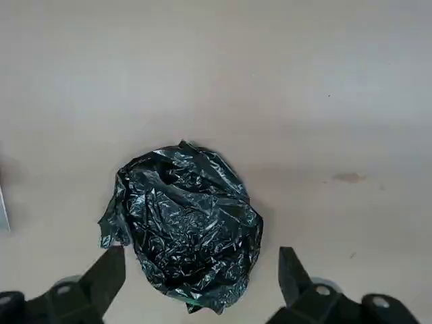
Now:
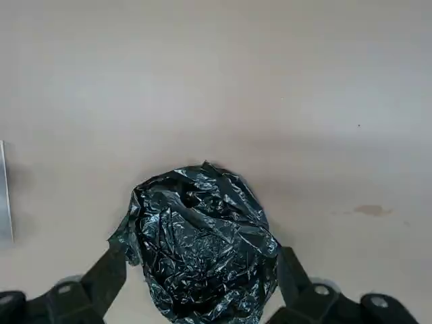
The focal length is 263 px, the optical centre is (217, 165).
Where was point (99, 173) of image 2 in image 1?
[84, 160]
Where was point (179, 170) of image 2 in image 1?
[158, 150]
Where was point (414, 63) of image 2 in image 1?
[378, 31]
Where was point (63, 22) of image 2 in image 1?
[33, 15]
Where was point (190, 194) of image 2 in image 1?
[170, 172]
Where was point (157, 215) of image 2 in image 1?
[143, 196]
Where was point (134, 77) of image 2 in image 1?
[108, 65]
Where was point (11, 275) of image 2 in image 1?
[12, 262]
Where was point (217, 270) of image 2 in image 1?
[204, 244]
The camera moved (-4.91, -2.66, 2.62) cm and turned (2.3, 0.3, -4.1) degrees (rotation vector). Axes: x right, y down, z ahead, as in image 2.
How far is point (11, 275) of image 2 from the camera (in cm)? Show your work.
Match in image 1: (12, 262)
Lens distortion: small
With the camera's turn undone = (12, 262) rotated by (-2.3, -0.3, 4.1) degrees = (0, 259)
Parallax in y = 259 - 275 = -16 px
Pixels from centre = 259 - 165 = 94 px
Depth = (focal length · move down - pixels from centre · move ahead) / parallax = (263 · (-2.66) - 94 · 2.62) / (-16) = (-699.58 - 246.28) / (-16) = -945.86 / (-16) = 59.1 cm
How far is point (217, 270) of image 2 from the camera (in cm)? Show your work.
Match in image 1: (204, 244)
Lens distortion: small
With the camera's turn undone = (204, 244) rotated by (-2.3, -0.3, 4.1) degrees = (196, 254)
Parallax in x = 196 - 217 = -21 px
Pixels from centre = 196 - 217 = -21 px
Depth = (focal length · move right - pixels from centre · move ahead) / parallax = (263 · (-4.91) - (-21) · 2.62) / (-21) = (-1291.33 - (-55.02)) / (-21) = -1236.31 / (-21) = 58.9 cm
